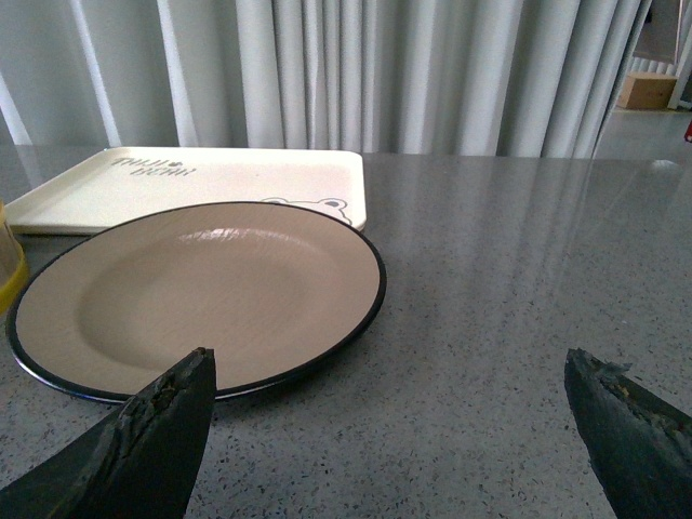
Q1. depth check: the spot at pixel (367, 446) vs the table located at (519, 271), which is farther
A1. The table located at (519, 271).

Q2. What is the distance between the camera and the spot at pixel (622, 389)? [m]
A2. 0.082 m.

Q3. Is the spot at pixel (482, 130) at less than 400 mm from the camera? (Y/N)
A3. N.

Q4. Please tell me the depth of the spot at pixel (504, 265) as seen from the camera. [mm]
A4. 394 mm.

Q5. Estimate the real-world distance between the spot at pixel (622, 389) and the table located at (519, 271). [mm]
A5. 319 mm.

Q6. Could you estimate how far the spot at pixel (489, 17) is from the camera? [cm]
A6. 61.1 cm.

